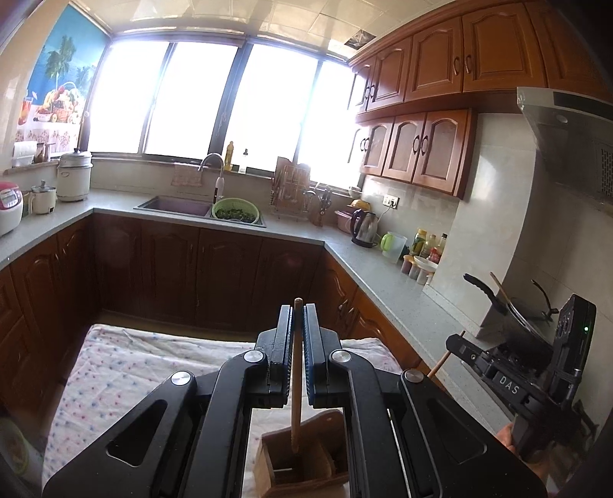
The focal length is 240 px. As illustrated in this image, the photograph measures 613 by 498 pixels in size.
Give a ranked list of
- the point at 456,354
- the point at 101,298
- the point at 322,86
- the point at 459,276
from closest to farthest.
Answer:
1. the point at 456,354
2. the point at 459,276
3. the point at 101,298
4. the point at 322,86

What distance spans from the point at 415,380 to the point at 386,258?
1.40m

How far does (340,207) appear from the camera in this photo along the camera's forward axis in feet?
6.21

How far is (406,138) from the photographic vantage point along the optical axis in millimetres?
1137

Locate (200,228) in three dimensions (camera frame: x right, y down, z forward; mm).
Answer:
(-515, -125, 1217)

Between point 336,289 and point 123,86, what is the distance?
2.40 m

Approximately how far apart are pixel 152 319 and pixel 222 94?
180.5cm

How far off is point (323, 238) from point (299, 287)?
0.34 metres

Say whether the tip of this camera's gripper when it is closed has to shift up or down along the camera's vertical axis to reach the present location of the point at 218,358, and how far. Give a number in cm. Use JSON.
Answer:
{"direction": "down", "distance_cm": 20.2}

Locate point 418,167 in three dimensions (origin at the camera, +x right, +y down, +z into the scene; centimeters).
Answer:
(63.4, -43.1, 103.6)

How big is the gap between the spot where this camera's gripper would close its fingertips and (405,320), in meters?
0.71

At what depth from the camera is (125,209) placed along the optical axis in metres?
1.10

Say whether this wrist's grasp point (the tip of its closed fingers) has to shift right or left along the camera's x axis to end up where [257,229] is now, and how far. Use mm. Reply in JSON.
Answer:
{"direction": "left", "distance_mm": 207}

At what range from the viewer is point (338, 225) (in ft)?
6.07

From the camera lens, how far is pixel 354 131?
5.666 ft

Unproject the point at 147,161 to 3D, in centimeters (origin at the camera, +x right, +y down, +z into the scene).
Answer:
(-114.2, -69.6, 147.5)

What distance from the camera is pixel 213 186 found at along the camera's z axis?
1649 mm

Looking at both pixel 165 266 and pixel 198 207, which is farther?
pixel 198 207

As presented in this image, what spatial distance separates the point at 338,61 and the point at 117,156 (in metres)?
2.11

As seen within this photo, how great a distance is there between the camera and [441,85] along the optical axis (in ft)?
2.32

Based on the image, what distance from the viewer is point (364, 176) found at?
208.3 centimetres

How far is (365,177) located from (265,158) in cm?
94.1

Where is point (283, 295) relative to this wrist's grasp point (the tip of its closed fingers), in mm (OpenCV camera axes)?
(-71, 244, 1351)

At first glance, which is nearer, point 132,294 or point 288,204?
point 132,294

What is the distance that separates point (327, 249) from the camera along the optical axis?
133.7 cm

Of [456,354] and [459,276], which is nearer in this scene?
[456,354]

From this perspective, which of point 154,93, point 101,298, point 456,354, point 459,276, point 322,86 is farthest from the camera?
point 322,86
